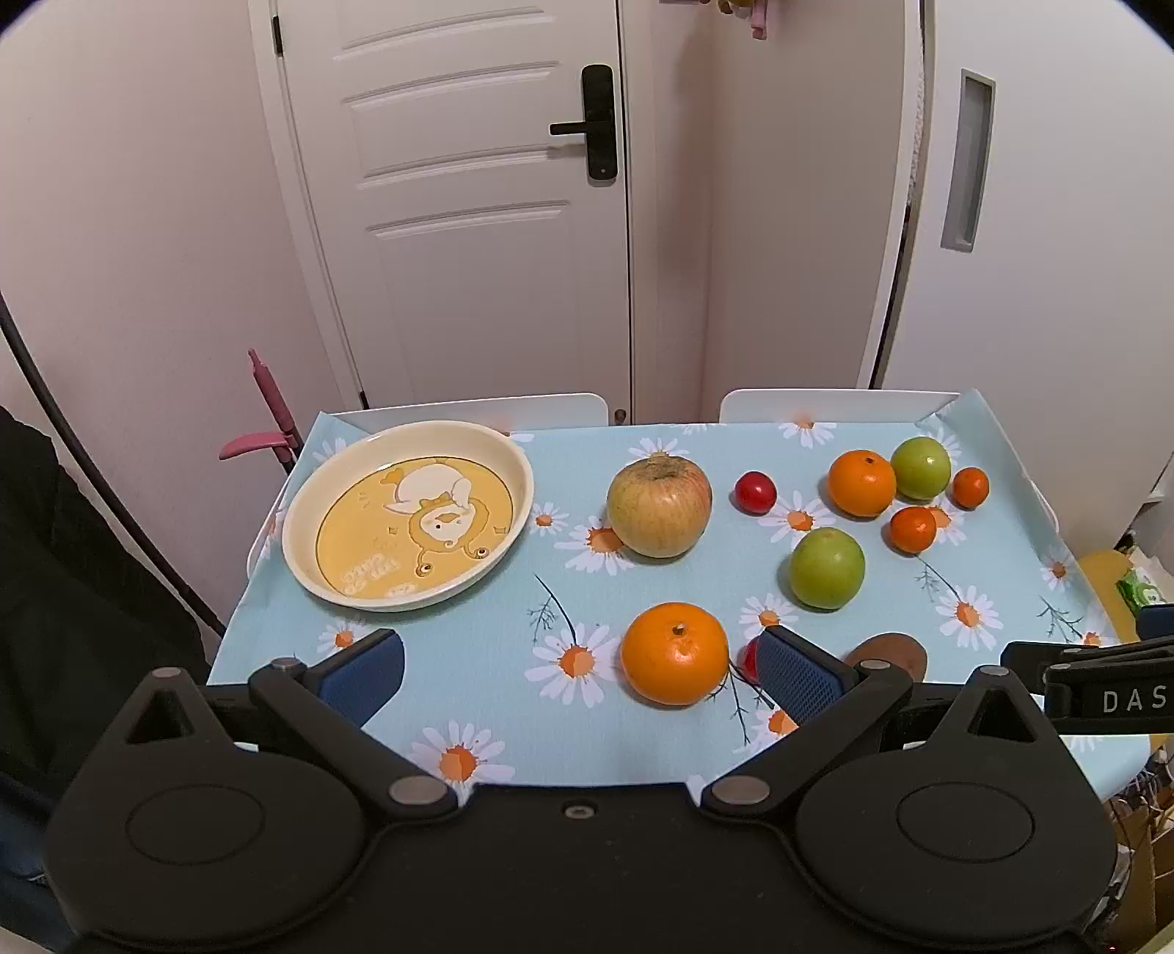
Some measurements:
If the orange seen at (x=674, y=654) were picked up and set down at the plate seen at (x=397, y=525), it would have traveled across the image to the left.
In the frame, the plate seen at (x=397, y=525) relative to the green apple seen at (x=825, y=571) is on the left.
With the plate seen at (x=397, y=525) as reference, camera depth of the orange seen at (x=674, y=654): closer.
